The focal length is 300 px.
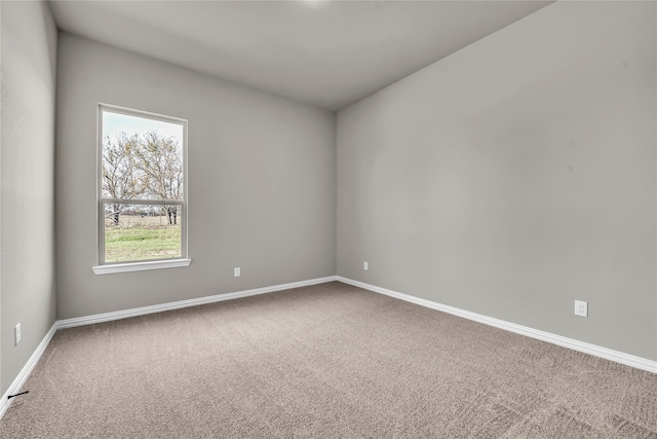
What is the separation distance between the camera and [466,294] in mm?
3129

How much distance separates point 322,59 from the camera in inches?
131

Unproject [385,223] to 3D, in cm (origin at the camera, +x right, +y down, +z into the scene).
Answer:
(78, 6, 406)

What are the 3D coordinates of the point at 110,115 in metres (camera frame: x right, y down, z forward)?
(-2.29, -1.09, 3.12)

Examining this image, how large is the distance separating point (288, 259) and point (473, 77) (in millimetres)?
3221

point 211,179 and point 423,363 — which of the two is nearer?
point 423,363

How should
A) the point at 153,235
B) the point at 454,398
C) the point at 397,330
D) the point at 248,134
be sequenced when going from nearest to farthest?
the point at 454,398 → the point at 397,330 → the point at 153,235 → the point at 248,134

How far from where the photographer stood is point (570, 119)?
240 cm

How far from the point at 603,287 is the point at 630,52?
1708 mm

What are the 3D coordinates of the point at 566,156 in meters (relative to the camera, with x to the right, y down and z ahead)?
(1.94, -0.51, 2.42)

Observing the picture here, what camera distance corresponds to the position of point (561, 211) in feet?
8.02

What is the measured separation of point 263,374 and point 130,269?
2066 mm

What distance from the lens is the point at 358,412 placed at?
161 centimetres

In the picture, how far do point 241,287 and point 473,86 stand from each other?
3596 millimetres

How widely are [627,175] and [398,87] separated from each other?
2.53 metres

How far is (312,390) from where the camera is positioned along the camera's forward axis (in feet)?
5.96

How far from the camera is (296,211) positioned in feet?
14.7

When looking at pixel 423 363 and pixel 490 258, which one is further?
pixel 490 258

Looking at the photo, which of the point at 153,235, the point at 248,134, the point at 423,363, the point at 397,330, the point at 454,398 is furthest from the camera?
the point at 248,134

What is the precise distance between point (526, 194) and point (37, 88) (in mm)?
4043

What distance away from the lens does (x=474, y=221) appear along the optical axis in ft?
9.99

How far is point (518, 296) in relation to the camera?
271 centimetres

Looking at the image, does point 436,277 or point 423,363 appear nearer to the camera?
point 423,363
